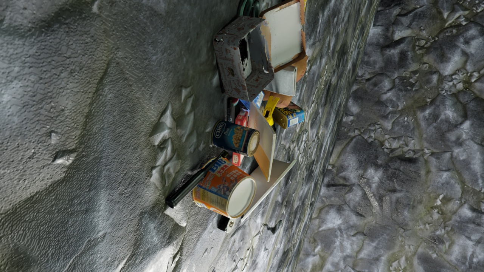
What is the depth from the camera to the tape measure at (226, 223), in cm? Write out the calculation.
Opposite edges: (217, 219), (234, 224)
Physical size across the line of sight ≈ 5.9 cm
Size in pixels = √((234 - 217)² + (224 - 219)²) = 18 px
Focal length ≈ 350 px
Depth = focal length × physical size / size in pixels = 350 × 5.9 / 18 = 114.7 cm
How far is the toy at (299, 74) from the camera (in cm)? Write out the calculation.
Opposite edges: (263, 98), (307, 59)
Physical size across the line of sight ≈ 19.4 cm
Size in pixels = √((307 - 263)² + (98 - 59)²) = 59 px
Depth = focal length × physical size / size in pixels = 350 × 19.4 / 59 = 115.1 cm
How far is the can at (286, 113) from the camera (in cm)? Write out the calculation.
Opposite edges: (273, 120), (302, 109)
Physical size across the line of sight ≈ 11.2 cm
Size in pixels = √((302 - 273)² + (120 - 109)²) = 31 px
Depth = focal length × physical size / size in pixels = 350 × 11.2 / 31 = 126.5 cm
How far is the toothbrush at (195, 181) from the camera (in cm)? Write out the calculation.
Opposite edges: (167, 205), (224, 150)
Physical size across the line of sight ≈ 19.6 cm
Size in pixels = √((224 - 167)² + (205 - 150)²) = 79 px
Depth = focal length × physical size / size in pixels = 350 × 19.6 / 79 = 86.8 cm
